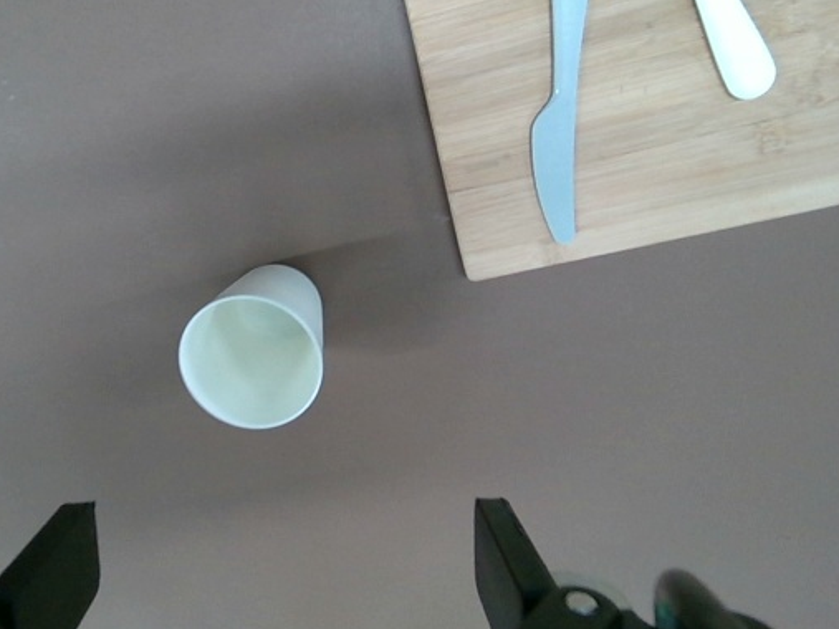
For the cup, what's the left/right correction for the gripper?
Left: 32 millimetres.
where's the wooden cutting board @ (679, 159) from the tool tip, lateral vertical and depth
Right: 201 millimetres / up: 102 millimetres / forward: 189 millimetres.
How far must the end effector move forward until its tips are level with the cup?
218 millimetres.
